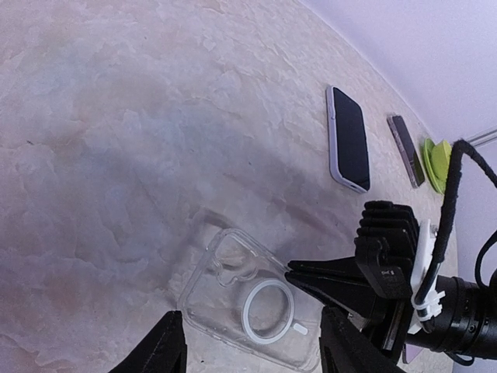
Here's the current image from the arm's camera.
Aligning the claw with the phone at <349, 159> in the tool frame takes 127 millimeters to the right and 27 millimeters down.
